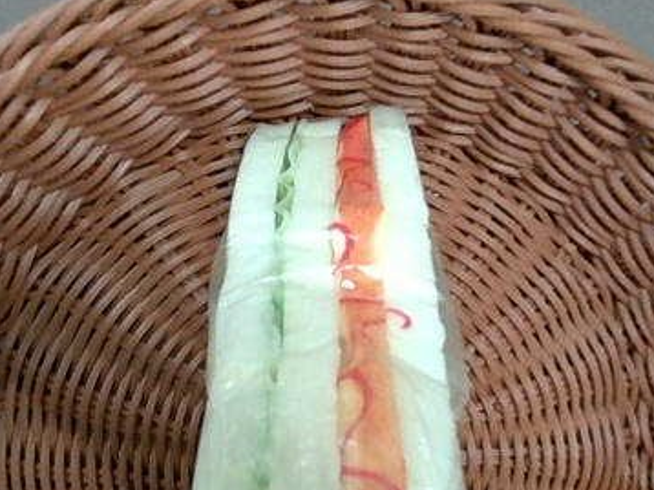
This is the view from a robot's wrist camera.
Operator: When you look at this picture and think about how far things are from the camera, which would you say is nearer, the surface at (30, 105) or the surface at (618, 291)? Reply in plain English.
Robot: The surface at (30, 105) is nearer the lens.
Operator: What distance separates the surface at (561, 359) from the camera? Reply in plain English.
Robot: Approximately 23.3 cm.
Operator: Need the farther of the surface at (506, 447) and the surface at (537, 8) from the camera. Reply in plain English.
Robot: That's the surface at (506, 447).
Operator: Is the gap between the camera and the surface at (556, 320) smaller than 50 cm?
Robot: Yes
